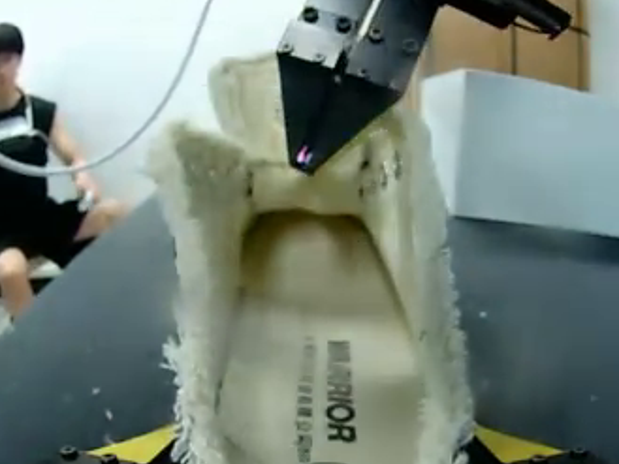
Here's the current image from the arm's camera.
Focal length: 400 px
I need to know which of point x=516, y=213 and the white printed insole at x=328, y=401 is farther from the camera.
Point x=516, y=213 is farther.
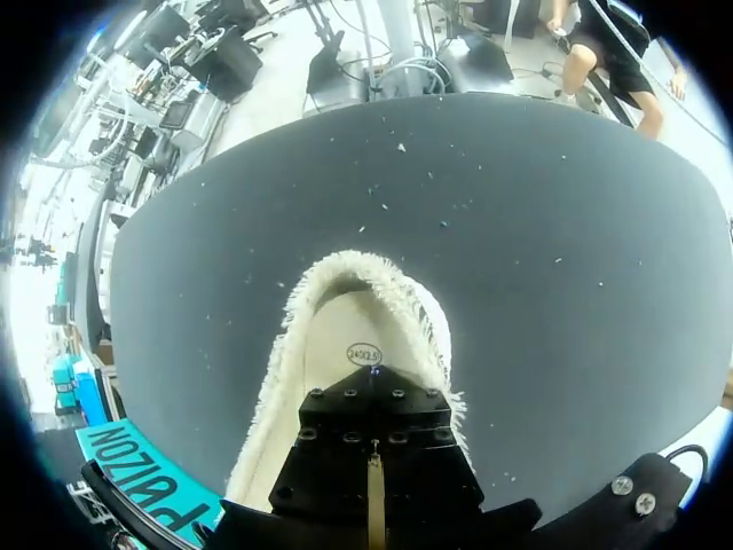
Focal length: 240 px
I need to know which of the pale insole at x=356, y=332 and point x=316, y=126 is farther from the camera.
Point x=316, y=126 is farther.
